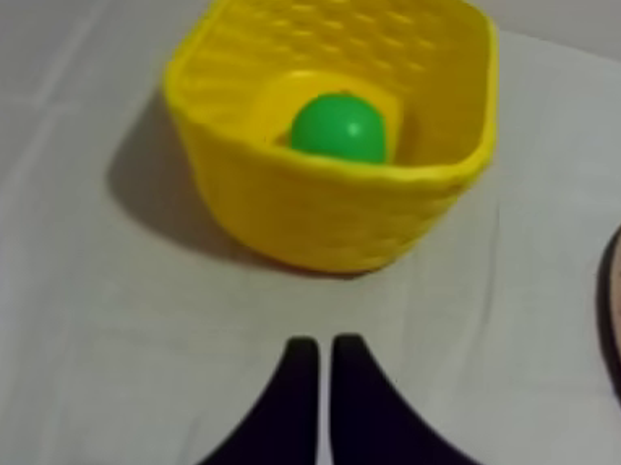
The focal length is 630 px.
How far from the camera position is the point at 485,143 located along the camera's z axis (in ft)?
1.09

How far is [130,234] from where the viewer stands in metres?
0.41

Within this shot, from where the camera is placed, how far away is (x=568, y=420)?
364mm

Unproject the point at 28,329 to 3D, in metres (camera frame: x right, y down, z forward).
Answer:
(-0.170, 0.059, 0.349)

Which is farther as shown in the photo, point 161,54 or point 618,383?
point 161,54

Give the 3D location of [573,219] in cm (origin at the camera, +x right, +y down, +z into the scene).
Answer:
(21.4, -1.0, 48.0)

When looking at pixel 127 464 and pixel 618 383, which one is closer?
pixel 127 464

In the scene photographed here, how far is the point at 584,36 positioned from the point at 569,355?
0.41 meters

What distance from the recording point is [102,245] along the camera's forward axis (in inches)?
15.64

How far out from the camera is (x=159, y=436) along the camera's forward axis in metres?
0.32

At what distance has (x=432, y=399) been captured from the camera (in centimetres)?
36.4

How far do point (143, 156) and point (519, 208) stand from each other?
11.51 inches

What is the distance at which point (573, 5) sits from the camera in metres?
0.61

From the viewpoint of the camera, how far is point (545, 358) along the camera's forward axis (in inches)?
15.45

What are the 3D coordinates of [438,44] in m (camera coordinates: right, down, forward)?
(0.101, -0.148, 0.472)

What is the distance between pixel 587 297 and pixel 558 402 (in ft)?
0.32

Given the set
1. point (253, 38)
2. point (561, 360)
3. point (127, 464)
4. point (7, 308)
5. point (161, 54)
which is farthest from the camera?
point (161, 54)

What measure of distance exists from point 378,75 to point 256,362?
273 millimetres

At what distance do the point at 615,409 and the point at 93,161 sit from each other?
1.338 feet

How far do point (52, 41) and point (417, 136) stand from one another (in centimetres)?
33.7

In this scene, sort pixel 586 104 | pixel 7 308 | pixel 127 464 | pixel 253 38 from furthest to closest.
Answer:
pixel 586 104, pixel 253 38, pixel 7 308, pixel 127 464

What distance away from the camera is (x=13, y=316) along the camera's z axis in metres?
0.35

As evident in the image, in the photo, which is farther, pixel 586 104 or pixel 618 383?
pixel 586 104
